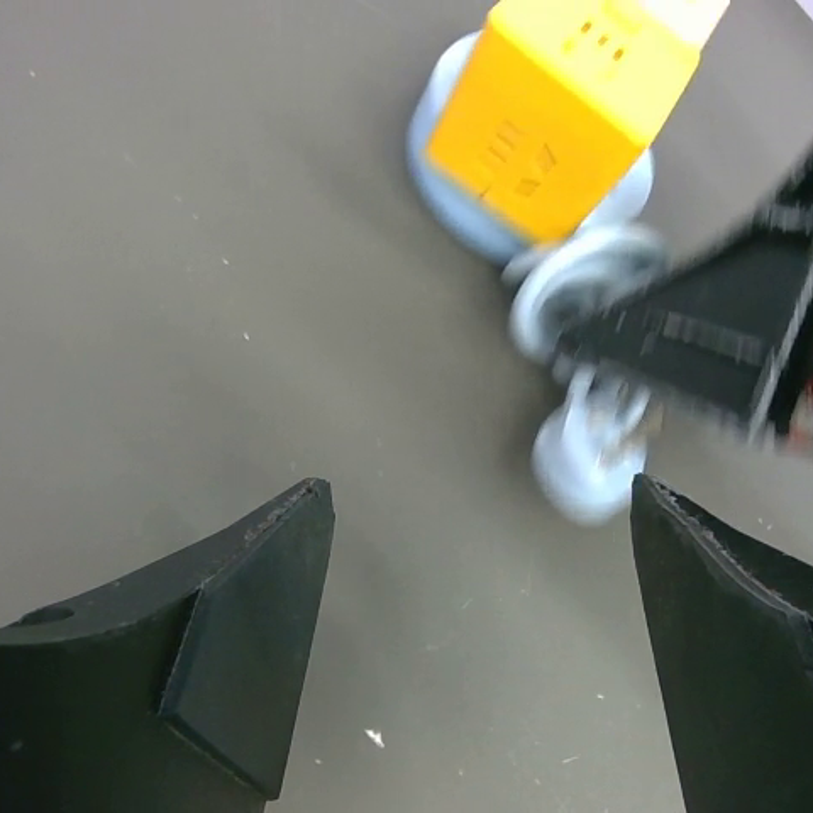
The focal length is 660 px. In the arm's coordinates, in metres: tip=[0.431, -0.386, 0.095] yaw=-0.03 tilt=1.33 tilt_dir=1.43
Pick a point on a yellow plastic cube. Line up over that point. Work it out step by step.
Yellow plastic cube: at (569, 88)
Going straight down, the gripper lands at: (389, 558)
Error right in the picture: about 0.020 m
Error up in the picture: about 0.118 m
Picture right, in the arm's axes = (cos(yaw), sin(yaw)) = (cos(-0.03), sin(-0.03)) = (1.000, -0.030)
Picture up, in the arm's axes = (-sin(yaw), cos(yaw)) = (0.030, 1.000)
Move = error right * picture right + error up * picture up = 0.020 * (1.000, -0.030) + 0.118 * (0.030, 1.000) = (0.024, 0.117) m
Goal = tip + move = (0.431, -0.386) + (0.024, 0.117) = (0.455, -0.269) m
Length of the move = sqrt(0.024^2 + 0.117^2) = 0.119 m
Lined up already (within 0.02 m)? 0.119 >= 0.02, so no
